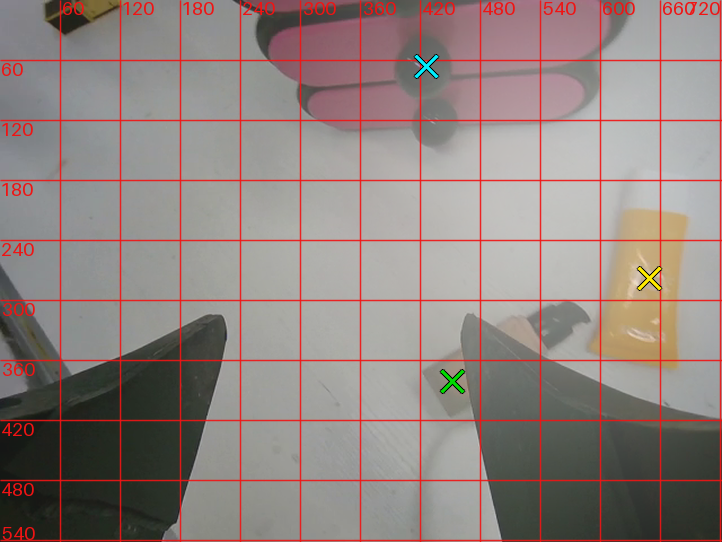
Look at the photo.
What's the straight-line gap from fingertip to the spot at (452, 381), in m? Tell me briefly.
Around 0.135 meters, I'd say.
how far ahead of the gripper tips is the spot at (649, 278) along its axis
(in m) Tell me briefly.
Close to 0.080 meters.
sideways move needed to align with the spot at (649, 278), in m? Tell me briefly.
0.173 meters right, more or less.
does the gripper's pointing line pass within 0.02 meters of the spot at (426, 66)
No.
